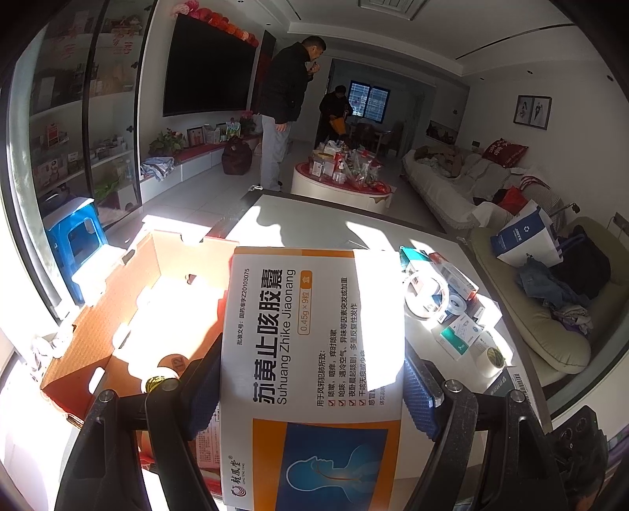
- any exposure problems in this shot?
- Yes, blown-out patches from harsh sunlight
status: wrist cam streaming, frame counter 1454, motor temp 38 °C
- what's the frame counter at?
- The frame counter is at 1454.
- Please tell me the depth of the tape roll seen at (427, 291) as seen from the camera. Measure in mm.
- The camera is 392mm from the tape roll seen at (427, 291).
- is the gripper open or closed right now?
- It's partly open, with its jaws spread around the medicine box.
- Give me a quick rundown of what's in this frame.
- A gripper is holding up a white and orange medicine box in a living room, with an open cardboard carton and assorted small items on a table just behind it. Farther back there's a coffee table full of stuff, a sofa on the right, a wall-mounted TV on the left and two people standing.
- distance camera the round coffee table seen at (337, 188)
Measure in mm.
- I'd estimate 1447mm.
- Find the depth of the white table seen at (299, 224). Measure in mm.
- Estimated at 562mm.
- Under 100mm from the camera, the open cardboard carton seen at (118, 315)? Answer yes or no.
- No.
